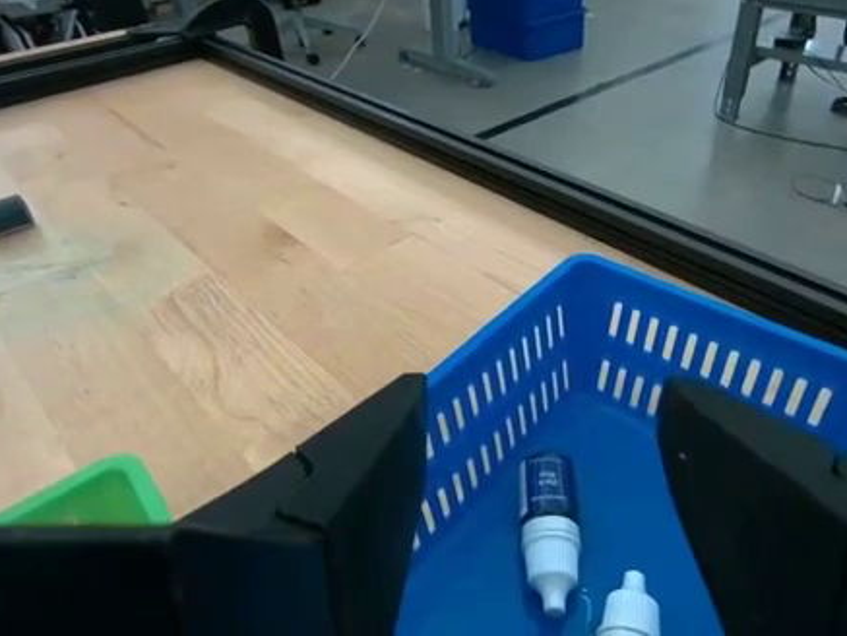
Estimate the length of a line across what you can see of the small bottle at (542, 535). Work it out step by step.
Actual span: about 1.7 cm
Edges: (521, 537), (577, 534)
Apparent span = sqrt((577 - 521)^2 + (537 - 534)^2) = 56 px
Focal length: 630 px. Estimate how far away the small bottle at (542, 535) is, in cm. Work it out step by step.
Depth = focal length * actual span / apparent span = 630 * 1.7 / 56 = 19.1 cm
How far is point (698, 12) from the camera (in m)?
3.841
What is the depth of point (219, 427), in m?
0.244
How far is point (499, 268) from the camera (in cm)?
32.1
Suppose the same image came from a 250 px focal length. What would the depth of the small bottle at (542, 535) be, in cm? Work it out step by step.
Depth = focal length * actual span / apparent span = 250 * 1.7 / 56 = 7.6 cm
